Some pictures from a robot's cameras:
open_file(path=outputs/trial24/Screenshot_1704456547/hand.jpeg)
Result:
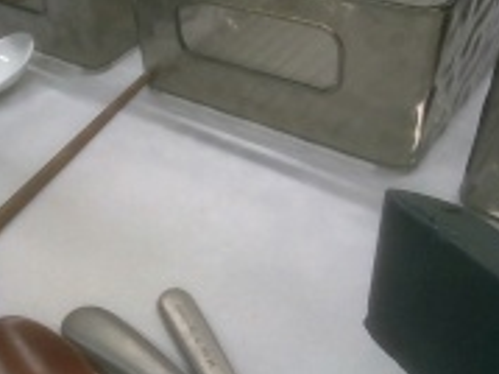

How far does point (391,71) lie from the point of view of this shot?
24.6 centimeters
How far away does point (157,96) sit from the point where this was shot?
32.8 centimeters
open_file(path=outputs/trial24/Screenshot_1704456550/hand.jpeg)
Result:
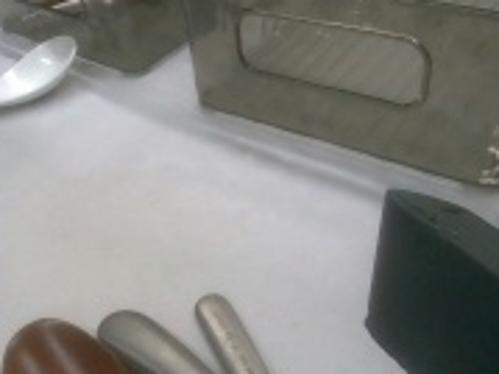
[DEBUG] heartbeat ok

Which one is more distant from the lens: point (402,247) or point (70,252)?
Point (70,252)
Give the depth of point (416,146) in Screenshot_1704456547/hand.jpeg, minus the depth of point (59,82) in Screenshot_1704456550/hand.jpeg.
-9.2 centimeters
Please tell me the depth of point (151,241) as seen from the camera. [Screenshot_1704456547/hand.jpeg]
25.1 centimeters
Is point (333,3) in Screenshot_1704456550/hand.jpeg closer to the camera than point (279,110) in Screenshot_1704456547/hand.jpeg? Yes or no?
Yes
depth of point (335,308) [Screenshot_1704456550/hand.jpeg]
22.6 centimeters
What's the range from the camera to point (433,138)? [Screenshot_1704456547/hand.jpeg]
27.9 centimeters
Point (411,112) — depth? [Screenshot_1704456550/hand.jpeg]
25.9 centimeters
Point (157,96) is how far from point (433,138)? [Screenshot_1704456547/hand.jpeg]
13.9 centimeters
